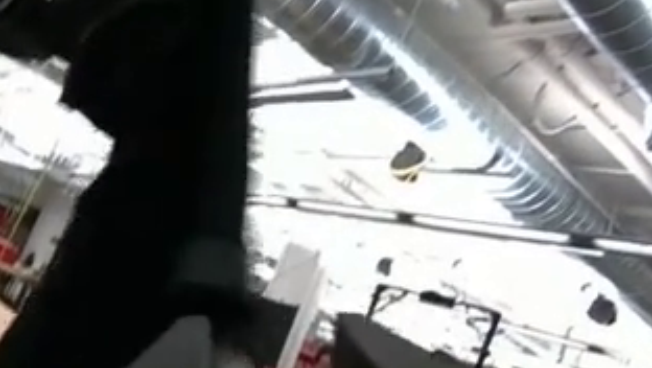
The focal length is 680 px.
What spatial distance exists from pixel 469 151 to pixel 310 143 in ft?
4.673

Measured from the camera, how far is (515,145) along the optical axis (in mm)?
4469

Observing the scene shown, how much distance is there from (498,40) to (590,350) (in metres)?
2.390

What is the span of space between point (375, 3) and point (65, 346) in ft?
11.398

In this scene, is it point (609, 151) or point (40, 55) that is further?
point (609, 151)

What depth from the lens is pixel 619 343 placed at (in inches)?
197.05

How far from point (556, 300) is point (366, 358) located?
5352mm

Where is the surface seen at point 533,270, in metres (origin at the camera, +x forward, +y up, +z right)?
(5.207, -0.635, 1.459)

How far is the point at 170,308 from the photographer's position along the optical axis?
1.321ft

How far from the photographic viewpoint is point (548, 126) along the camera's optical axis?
14.664 feet

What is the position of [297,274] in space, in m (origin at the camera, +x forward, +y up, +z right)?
(5.368, -0.716, -0.235)

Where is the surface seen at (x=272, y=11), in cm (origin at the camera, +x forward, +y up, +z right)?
(363.4, 90.0, -29.3)

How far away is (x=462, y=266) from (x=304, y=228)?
4.147ft

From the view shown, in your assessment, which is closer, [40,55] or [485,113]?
[40,55]

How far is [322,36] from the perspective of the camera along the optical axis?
3750mm

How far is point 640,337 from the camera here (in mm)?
5009

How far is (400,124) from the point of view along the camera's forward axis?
436.7 centimetres

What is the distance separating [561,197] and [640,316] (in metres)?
1.066

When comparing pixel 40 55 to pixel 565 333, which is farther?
pixel 565 333

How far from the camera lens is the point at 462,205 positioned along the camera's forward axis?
524.0 centimetres

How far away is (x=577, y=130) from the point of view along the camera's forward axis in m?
4.441
